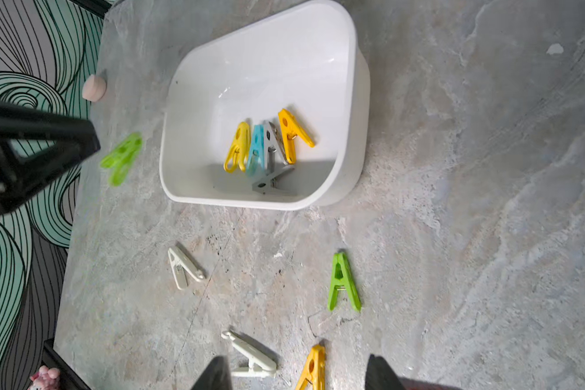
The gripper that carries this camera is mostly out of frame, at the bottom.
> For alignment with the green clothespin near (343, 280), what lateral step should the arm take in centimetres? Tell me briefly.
Approximately 4.5 cm right.
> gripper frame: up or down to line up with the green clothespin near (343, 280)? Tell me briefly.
Move the gripper down.
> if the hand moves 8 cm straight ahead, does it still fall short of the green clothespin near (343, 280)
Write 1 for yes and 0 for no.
1
